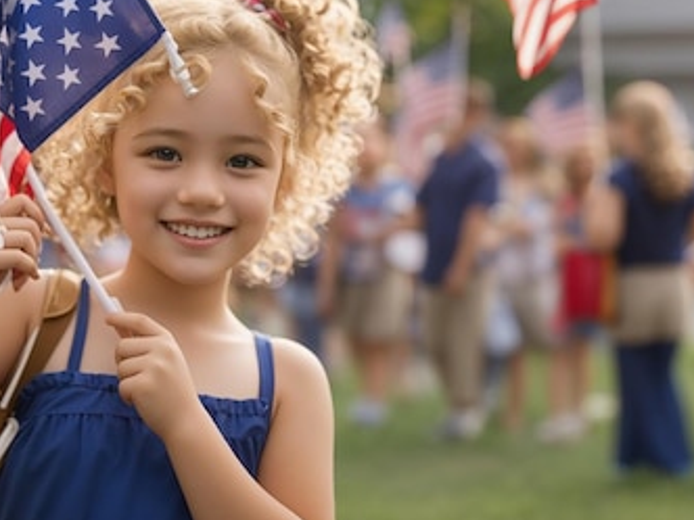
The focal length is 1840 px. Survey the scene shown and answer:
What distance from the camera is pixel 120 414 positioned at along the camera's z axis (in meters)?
3.24

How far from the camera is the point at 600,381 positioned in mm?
17621

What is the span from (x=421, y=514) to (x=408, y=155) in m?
7.34

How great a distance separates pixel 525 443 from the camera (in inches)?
511

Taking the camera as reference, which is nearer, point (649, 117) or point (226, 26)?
point (226, 26)

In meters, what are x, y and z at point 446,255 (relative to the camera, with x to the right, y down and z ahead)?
(0.71, -0.03, 13.16)

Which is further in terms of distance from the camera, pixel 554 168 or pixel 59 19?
pixel 554 168

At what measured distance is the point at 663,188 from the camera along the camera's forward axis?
435 inches

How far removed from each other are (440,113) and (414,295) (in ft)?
5.43

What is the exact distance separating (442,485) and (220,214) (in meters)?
7.94

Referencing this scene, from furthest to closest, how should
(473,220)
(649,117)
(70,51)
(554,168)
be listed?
(554,168) > (473,220) > (649,117) > (70,51)

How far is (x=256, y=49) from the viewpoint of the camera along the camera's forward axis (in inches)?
131

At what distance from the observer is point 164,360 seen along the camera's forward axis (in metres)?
3.06

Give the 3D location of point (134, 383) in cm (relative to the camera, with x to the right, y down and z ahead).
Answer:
(-35, 20, 303)

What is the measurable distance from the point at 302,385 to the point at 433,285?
9.94 metres

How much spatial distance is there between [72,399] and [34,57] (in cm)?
61

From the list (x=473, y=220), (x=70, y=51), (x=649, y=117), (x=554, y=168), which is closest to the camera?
(x=70, y=51)

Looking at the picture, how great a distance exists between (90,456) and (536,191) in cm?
1200

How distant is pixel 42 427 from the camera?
3258mm

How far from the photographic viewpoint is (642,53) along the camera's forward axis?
232 ft

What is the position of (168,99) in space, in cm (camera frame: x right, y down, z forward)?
(-31, -28, 319)

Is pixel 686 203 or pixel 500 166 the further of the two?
pixel 500 166

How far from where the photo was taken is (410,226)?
1385cm
